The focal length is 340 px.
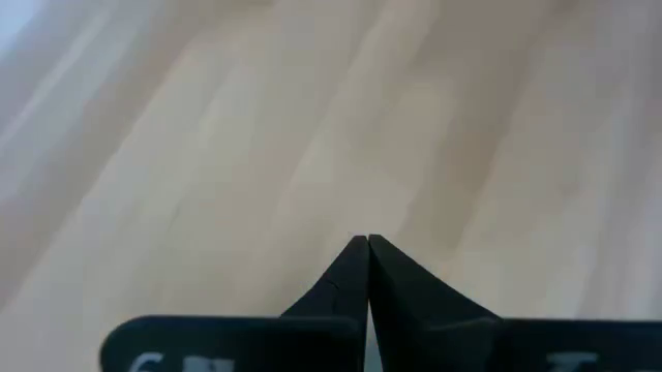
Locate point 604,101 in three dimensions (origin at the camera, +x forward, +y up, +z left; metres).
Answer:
(0.282, 0.075, -0.231)

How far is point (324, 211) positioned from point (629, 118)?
27.0cm

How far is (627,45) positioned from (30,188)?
525 mm

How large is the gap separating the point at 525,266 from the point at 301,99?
221mm

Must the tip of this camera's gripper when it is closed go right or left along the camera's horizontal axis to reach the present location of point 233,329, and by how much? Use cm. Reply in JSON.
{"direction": "left", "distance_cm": 2.1}

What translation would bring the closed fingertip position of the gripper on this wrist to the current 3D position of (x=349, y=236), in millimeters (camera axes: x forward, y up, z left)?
(161, -19, -2)

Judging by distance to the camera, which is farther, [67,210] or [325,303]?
[67,210]

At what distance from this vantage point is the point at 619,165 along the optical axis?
0.889 ft

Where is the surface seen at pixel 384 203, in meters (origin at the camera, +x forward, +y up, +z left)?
(0.264, -0.011, -0.040)

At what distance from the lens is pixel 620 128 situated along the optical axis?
0.278 m

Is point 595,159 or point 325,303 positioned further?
point 595,159

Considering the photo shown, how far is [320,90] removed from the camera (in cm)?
28.1

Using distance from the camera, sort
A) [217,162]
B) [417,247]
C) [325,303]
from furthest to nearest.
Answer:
1. [217,162]
2. [417,247]
3. [325,303]

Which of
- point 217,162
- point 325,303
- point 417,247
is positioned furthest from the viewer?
point 217,162

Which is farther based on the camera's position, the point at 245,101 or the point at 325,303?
the point at 245,101

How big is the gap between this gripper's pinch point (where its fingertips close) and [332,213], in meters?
0.166

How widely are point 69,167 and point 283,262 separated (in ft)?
0.643

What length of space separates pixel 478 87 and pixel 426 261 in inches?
6.01

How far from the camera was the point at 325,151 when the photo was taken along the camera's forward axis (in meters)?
0.279

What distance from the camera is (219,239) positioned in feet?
0.885

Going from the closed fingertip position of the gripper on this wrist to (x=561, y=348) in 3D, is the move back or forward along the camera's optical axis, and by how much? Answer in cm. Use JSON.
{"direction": "back", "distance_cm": 7.4}

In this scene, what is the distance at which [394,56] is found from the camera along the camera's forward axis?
0.284 meters

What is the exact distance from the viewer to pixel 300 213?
10.90 inches

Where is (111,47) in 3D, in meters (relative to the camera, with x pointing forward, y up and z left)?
(0.300, 0.129, 0.202)

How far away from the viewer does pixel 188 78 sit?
293 mm

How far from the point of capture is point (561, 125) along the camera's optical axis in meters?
0.276

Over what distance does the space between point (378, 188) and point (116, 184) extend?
0.708 ft
